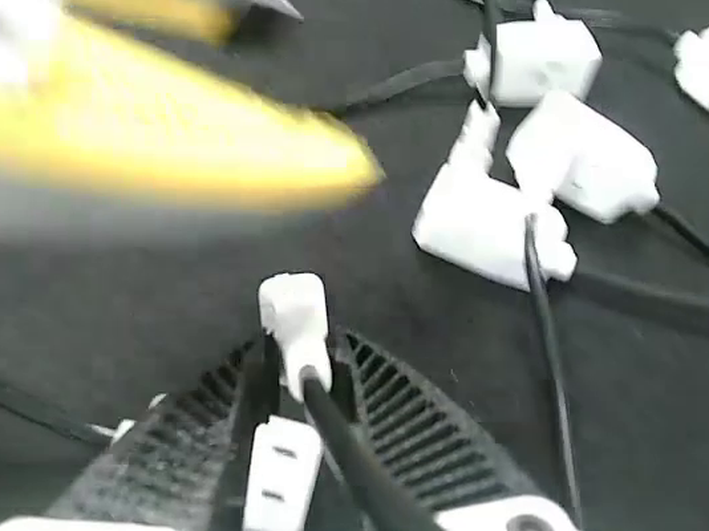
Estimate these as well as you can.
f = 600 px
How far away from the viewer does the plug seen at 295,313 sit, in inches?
Approx. 5.1 in.

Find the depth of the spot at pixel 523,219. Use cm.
Approx. 21.5 cm.

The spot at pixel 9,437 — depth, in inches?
Approx. 7.1 in.

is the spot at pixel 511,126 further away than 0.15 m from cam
Yes.

